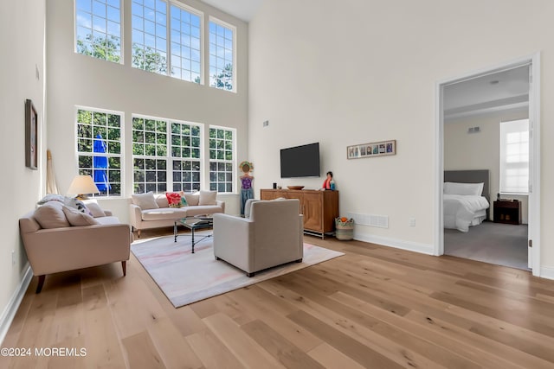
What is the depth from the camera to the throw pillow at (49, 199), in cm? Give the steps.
Edges: (37, 202), (64, 200)
Actual size across the view: about 34.6 cm
Size in the image = sqrt((64 - 37)^2 + (202 - 200)^2) = 27 px
Focal length: about 260 px
Depth = focal length * actual size / size in the image = 260 * 34.6 / 27 = 333.2 cm
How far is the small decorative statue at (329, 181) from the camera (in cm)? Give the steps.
Edges: (328, 171), (328, 190)
Actual size across the view: about 35.2 cm
Size in the image = 190 - 171 = 19 px
Depth = focal length * actual size / size in the image = 260 * 35.2 / 19 = 481.7 cm
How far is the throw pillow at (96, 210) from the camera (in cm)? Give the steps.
Edges: (85, 202), (106, 215)
Actual size across the view: about 37.5 cm
Size in the image = sqrt((106 - 85)^2 + (215 - 202)^2) = 25 px
Depth = focal length * actual size / size in the image = 260 * 37.5 / 25 = 390.0 cm
